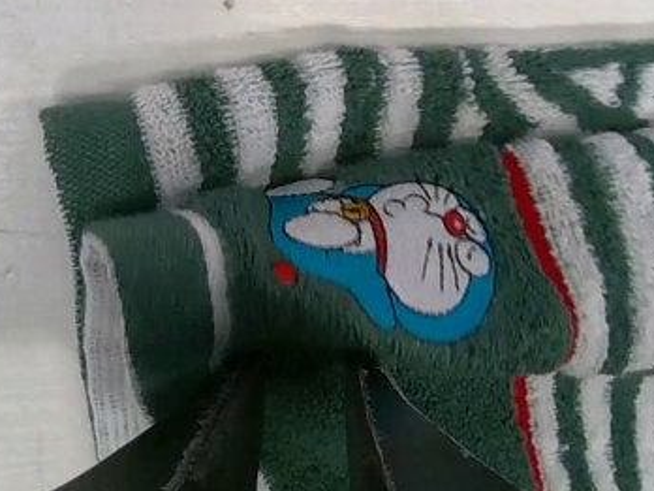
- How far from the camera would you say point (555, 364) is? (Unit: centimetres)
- 15.7 cm
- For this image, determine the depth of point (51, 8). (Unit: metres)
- 0.136 m
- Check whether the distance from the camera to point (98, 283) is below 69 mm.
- no
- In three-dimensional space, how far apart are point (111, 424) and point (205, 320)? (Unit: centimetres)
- 3.2 cm
